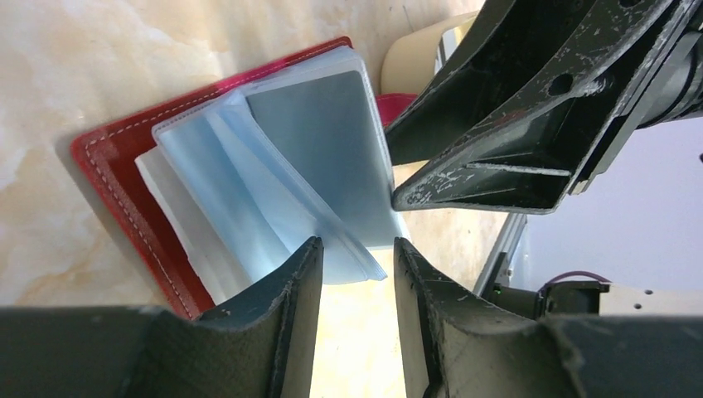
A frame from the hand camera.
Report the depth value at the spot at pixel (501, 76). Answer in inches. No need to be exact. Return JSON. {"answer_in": 7}
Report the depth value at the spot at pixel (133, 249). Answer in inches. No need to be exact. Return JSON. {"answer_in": 5}
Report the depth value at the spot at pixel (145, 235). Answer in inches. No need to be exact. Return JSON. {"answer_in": 5}
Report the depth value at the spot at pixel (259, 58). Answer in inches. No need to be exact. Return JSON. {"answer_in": 6}
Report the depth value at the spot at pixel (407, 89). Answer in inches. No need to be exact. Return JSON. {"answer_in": 9}
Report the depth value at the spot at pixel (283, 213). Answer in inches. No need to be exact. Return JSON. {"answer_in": 6}
